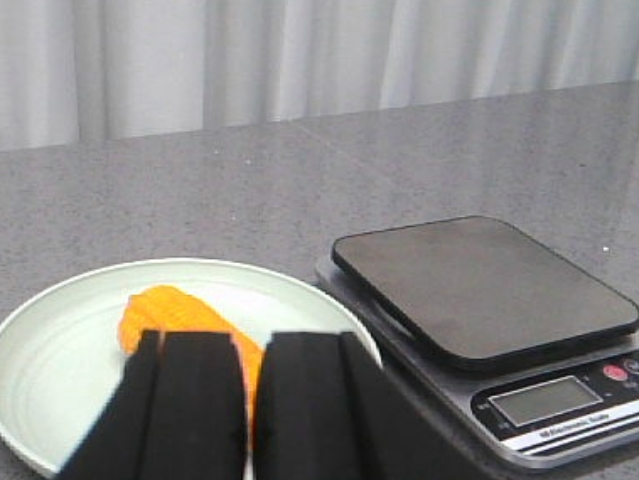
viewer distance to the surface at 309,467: 90 mm
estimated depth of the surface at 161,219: 615 mm
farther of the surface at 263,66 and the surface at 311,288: the surface at 263,66
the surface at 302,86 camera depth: 848 mm
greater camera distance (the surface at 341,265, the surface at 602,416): the surface at 341,265
